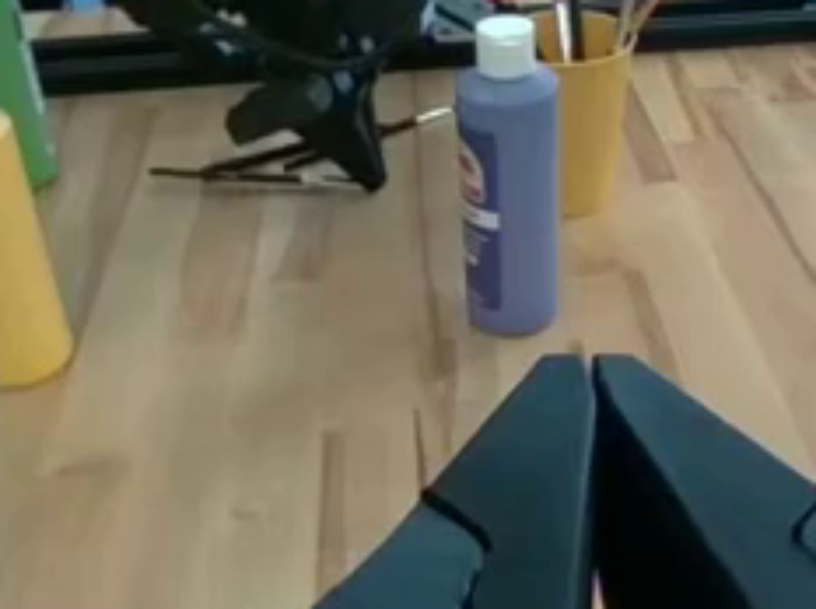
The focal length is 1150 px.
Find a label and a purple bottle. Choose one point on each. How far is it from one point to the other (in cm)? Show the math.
Label: at (481, 190), depth ≈ 55.6 cm
Purple bottle: at (502, 92), depth ≈ 52.7 cm
Gap across the image ≈ 4.5 cm
Depth gap = 55.6 − 52.7 = 2.9 cm
Distance = √(gap across the image² + depth gap²) = √(4.5² + 2.9²) = 5.4 cm
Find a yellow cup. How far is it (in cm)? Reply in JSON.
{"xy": [597, 75], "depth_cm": 63.9}
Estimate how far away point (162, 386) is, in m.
0.569
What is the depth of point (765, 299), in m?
0.612
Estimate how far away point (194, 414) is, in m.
0.549
